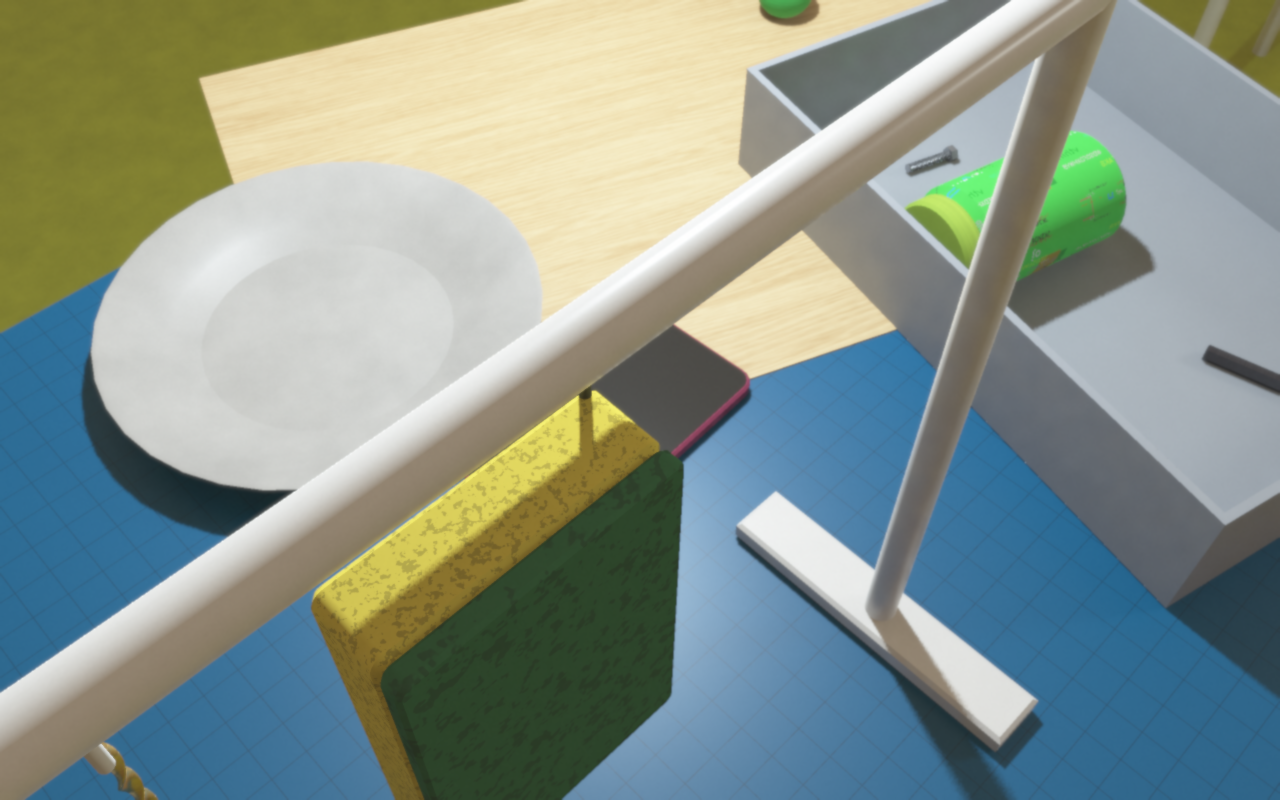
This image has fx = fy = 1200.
I want to know how far the plate at column 306, row 317 is from the camera. Roughly is fine.
70 cm.
Quick one: depth of pixel column 13, row 31? Roughly is fine.
231 cm.
camera to pixel column 190, row 406 distance pls
Roughly is fine.
65 cm.
Guess how far pixel column 227, row 179 is from the lens. Roughly is fine.
205 cm.
How far is the bolt at column 933, row 159 from where the picture was taken? Roughly is fine.
78 cm.
